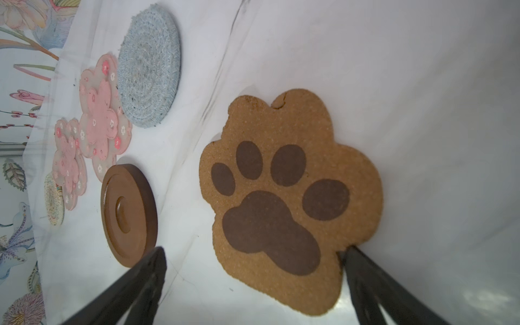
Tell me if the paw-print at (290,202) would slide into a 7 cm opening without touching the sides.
No.
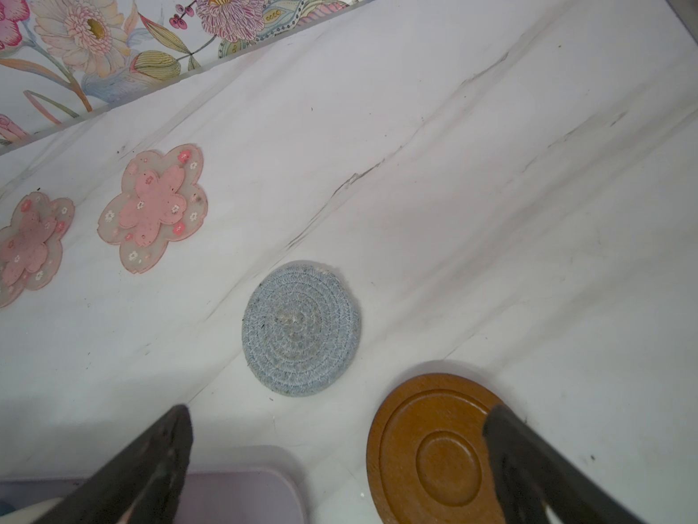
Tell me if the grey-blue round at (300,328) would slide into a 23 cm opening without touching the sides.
Yes.
